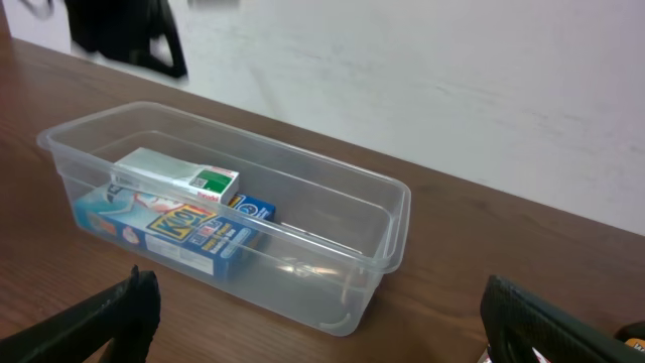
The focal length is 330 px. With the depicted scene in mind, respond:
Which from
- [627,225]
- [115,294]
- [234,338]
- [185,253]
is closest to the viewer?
[115,294]

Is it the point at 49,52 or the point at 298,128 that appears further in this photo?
the point at 49,52

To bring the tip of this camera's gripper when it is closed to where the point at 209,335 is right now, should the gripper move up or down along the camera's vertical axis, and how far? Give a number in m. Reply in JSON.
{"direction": "down", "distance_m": 0.088}

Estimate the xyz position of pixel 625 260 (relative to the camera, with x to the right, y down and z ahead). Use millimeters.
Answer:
(437, 115, 463)

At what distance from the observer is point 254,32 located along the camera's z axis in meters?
0.61

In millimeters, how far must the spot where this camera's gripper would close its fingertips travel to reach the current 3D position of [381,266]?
136

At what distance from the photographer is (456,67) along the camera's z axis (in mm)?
513

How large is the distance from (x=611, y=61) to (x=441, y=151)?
0.833 feet

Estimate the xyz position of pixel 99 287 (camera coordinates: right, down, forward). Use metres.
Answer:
(-0.185, 0.091, 0.272)

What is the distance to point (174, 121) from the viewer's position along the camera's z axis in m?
0.37

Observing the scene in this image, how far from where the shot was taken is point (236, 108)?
0.67 metres

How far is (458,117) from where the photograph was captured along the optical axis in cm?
54.6

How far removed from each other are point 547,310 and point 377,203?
0.853 ft

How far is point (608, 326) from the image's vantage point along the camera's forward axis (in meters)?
0.35

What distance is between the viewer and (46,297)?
0.844 feet

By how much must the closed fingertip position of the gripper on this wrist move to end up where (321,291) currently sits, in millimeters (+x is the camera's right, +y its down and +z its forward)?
(2, 51, 157)

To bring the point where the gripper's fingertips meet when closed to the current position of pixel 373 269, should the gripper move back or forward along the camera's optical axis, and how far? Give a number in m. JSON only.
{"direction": "forward", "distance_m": 0.128}

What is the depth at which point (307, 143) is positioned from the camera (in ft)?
1.94

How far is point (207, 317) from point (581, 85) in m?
0.57

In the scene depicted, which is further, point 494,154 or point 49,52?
point 49,52

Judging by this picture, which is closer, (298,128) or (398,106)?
(398,106)

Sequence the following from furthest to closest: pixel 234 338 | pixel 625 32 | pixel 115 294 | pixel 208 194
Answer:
pixel 625 32
pixel 208 194
pixel 234 338
pixel 115 294

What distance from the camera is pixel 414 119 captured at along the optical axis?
57.3 centimetres

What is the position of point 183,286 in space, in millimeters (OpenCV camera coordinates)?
(-121, 95, 290)

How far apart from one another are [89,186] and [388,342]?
0.29 m

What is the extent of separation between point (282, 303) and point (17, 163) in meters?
0.36

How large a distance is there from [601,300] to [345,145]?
42.3cm
